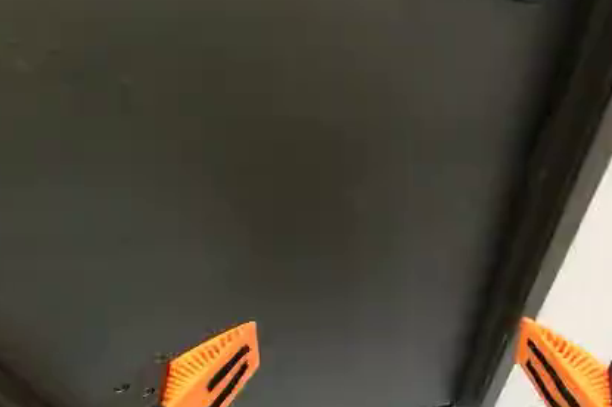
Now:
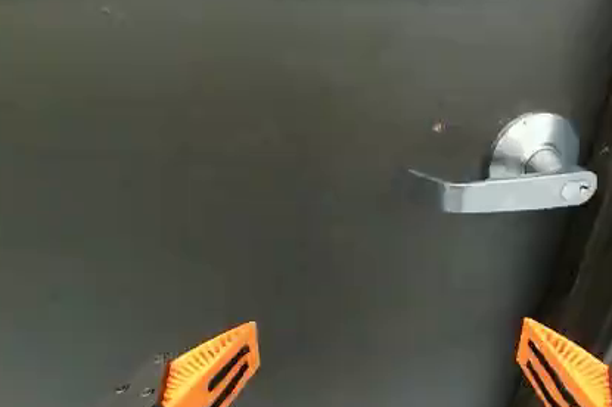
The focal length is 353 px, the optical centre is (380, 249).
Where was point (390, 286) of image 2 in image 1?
[408, 82]
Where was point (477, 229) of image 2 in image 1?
[487, 23]
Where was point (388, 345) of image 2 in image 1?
[405, 148]
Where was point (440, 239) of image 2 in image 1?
[454, 32]
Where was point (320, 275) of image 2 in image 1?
[349, 63]
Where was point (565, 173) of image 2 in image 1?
out of view
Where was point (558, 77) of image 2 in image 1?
out of view
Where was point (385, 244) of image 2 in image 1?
[406, 33]
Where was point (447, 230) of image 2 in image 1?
[461, 22]
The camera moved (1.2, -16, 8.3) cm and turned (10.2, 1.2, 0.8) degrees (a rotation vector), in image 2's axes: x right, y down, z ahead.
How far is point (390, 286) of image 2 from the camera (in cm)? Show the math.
Same point in image 1: (408, 82)
Lens distortion: small
With the camera's turn undone = (408, 82) rotated by (-10.2, -1.2, -0.8) degrees = (397, 154)
Parallax in y = 154 - 286 = -132 px
Pixels from centre = 154 - 249 = -95 px
Depth = (focal length × move down - pixels from centre × move ahead) / parallax = (353 × (-16) - (-95) × 8.3) / (-132) = (-5648 - (-788.5)) / (-132) = -4859.5 / (-132) = 36.8 cm
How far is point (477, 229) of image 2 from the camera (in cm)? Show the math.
Same point in image 1: (487, 23)
Lens distortion: small
With the camera's turn undone = (487, 23) rotated by (-10.2, -1.2, -0.8) degrees = (467, 103)
Parallax in y = 103 - 229 = -126 px
Pixels from centre = 103 - 249 = -146 px
Depth = (focal length × move down - pixels from centre × move ahead) / parallax = (353 × (-16) - (-146) × 8.3) / (-126) = (-5648 - (-1211.8)) / (-126) = -4436.2 / (-126) = 35.2 cm
